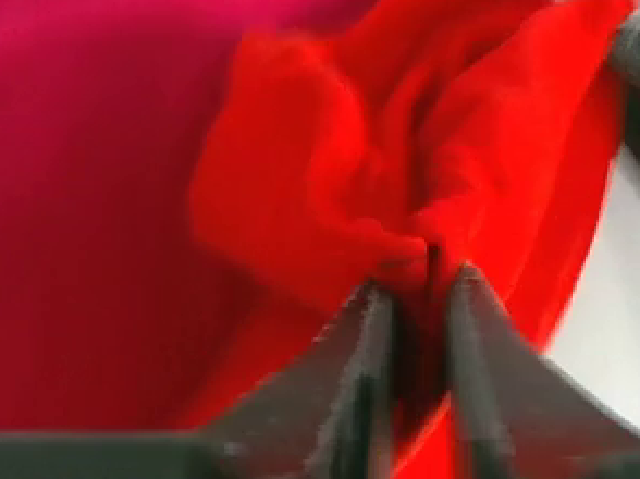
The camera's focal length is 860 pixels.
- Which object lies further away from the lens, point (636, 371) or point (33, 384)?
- point (636, 371)
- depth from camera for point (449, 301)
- approx. 129mm
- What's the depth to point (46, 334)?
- approx. 182mm
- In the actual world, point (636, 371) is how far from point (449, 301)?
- approx. 405mm
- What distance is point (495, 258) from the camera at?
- approx. 169mm
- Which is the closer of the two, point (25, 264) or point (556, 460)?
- point (556, 460)
